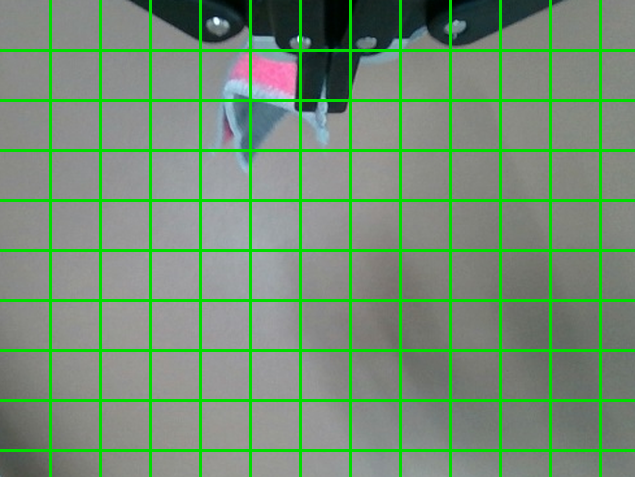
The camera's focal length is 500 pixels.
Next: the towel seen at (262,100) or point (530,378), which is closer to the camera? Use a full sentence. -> Depth-wise, of the towel seen at (262,100) and point (530,378), the nearer is the towel seen at (262,100).
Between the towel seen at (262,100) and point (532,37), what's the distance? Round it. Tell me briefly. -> Straight-line distance, the towel seen at (262,100) to point (532,37): 40cm.
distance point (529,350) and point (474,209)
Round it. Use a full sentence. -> Taking depth into account, point (529,350) and point (474,209) are 17cm apart.
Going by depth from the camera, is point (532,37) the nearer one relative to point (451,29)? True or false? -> False.
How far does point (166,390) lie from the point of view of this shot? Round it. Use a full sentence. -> Point (166,390) sits 58cm from the camera.
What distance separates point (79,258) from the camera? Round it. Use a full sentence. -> Seen from the camera, point (79,258) lies at a depth of 54cm.
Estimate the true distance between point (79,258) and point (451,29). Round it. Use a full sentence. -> The direct distance between point (79,258) and point (451,29) works out to 52cm.
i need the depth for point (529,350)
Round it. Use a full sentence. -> Looking through the camera, point (529,350) is about 57cm away.
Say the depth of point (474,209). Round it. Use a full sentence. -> The distance from the camera to point (474,209) comes out to 53cm.
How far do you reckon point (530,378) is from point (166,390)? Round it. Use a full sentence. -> Between point (530,378) and point (166,390), the distance is 42cm.
